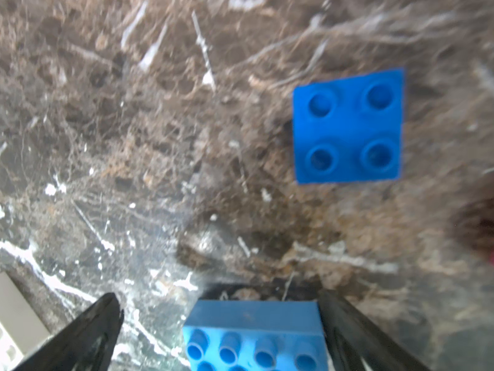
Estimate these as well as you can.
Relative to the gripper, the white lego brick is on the left.
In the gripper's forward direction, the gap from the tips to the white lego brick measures 33 millimeters.
